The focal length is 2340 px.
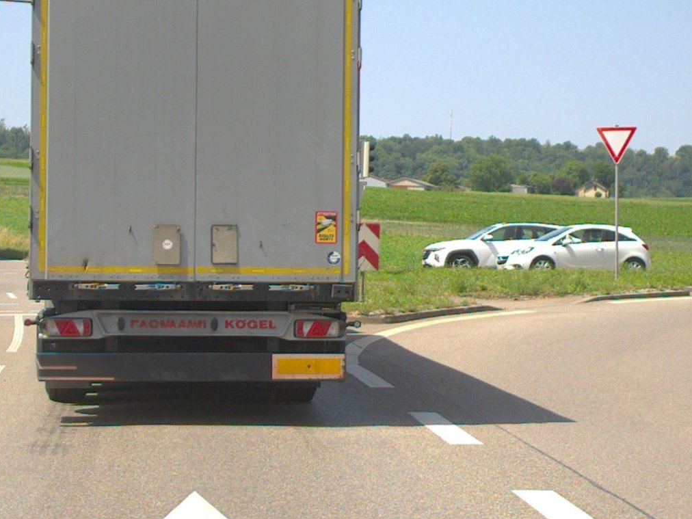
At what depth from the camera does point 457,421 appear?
1914 centimetres

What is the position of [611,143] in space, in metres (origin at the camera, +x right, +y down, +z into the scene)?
(5.34, -2.32, 47.29)

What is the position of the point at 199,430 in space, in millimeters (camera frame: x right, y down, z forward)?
(-1125, 1305, 17975)

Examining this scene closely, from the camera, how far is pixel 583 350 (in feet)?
101

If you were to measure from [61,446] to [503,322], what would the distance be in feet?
65.4

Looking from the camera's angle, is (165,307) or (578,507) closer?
(578,507)

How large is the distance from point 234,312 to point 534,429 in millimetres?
3720

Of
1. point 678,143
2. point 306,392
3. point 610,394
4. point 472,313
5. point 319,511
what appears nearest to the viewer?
point 319,511

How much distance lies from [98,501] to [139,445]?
3458 mm

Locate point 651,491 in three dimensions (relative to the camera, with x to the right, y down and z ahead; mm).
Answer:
(1836, 1390, 14117)

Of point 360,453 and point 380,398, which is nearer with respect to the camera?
point 360,453

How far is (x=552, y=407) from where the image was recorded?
2070cm

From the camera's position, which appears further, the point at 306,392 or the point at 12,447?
the point at 306,392

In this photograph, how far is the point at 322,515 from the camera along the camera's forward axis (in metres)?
12.7

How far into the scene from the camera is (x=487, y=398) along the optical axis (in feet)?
70.5

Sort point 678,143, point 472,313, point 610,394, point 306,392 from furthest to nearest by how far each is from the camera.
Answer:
point 678,143 > point 472,313 > point 610,394 > point 306,392

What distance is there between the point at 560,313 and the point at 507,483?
25.2m

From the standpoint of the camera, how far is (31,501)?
522 inches

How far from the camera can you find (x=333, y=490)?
13975 millimetres

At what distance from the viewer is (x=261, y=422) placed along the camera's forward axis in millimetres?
18705

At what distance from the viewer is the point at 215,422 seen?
60.7 feet

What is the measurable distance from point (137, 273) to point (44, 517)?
528 centimetres

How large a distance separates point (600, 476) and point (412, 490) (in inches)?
61.1
